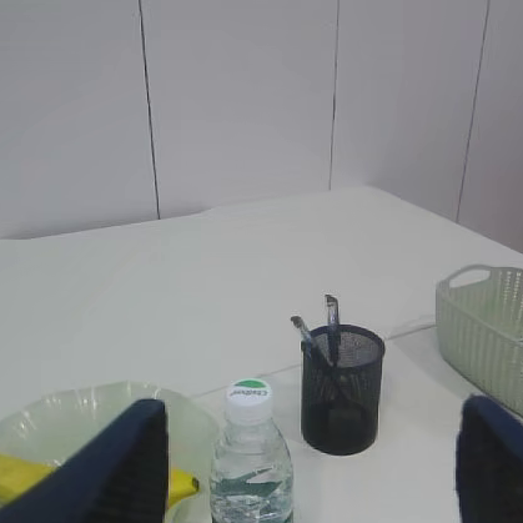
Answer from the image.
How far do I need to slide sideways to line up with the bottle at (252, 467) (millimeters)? Left: 37 millimeters.
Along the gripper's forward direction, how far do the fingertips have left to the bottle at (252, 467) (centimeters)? 23.5 centimeters.
